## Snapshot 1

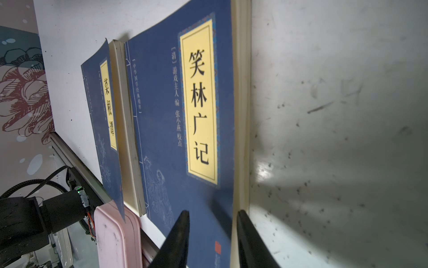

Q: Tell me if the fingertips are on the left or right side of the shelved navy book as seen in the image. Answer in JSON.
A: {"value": "right"}
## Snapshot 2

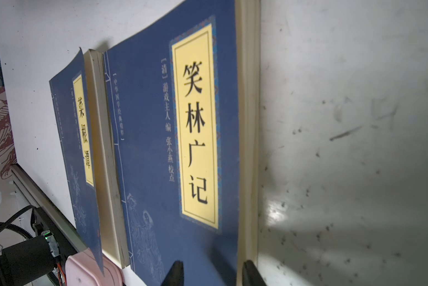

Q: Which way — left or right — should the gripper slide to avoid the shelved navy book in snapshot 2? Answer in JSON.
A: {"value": "right"}
